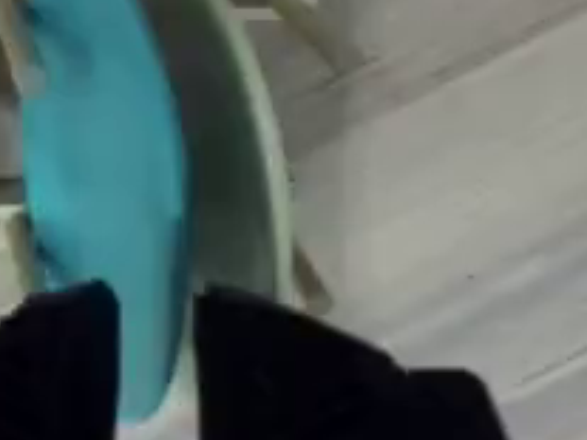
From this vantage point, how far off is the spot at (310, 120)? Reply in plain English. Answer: 0.334 meters.
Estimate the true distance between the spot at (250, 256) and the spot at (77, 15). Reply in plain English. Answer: Just about 0.071 meters.
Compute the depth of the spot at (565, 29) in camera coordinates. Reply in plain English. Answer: Approximately 0.348 meters.
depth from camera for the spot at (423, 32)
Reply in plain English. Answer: I'd estimate 0.332 meters.
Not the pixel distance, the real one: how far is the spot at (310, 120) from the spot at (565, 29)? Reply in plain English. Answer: ~0.087 meters
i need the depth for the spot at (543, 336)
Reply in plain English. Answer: 0.411 meters, roughly.
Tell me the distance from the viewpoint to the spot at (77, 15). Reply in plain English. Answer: Estimated at 0.241 meters.
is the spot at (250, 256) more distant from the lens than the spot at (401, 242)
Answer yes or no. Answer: no
